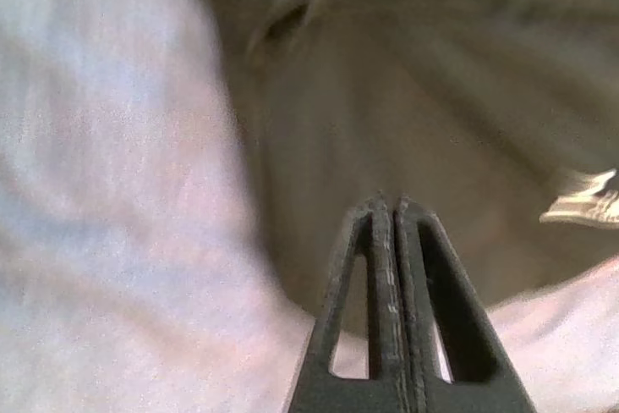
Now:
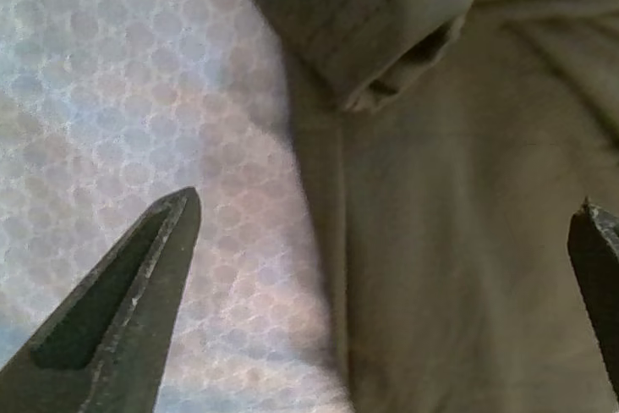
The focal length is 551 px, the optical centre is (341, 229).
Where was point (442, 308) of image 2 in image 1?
[334, 211]
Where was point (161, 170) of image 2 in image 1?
[137, 104]
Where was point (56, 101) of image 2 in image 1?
[69, 60]
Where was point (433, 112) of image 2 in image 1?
[316, 71]
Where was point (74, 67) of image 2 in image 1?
[82, 37]
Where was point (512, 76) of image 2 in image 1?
[368, 47]
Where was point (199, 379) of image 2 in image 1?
[163, 252]
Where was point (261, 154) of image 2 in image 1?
[203, 90]
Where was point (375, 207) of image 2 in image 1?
[281, 135]
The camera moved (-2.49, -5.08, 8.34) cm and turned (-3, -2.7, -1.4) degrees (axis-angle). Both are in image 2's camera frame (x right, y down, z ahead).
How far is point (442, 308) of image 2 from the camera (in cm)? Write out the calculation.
In image 1: (334, 211)
Lens distortion: small
With the camera's turn undone = (334, 211) rotated by (3, 2.7, 1.4) degrees = (361, 182)
Shift in y = 182 - 308 = -126 px
Pixels from centre = 182 - 229 = -47 px
Depth = (focal length · move down - pixels from centre · move ahead) / shift = (551 · (-5.08) - (-47) · 8.34) / (-126) = (-2799.08 - (-391.98)) / (-126) = -2407.1 / (-126) = 19.1 cm
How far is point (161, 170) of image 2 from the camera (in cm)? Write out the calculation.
In image 1: (137, 104)
Lens distortion: small
With the camera's turn undone = (137, 104) rotated by (3, 2.7, 1.4) degrees = (167, 71)
Shift in y = 71 - 170 = -99 px
Pixels from centre = 71 - 229 = -158 px
Depth = (focal length · move down - pixels from centre · move ahead) / shift = (551 · (-5.08) - (-158) · 8.34) / (-99) = (-2799.08 - (-1317.72)) / (-99) = -1481.36 / (-99) = 15.0 cm
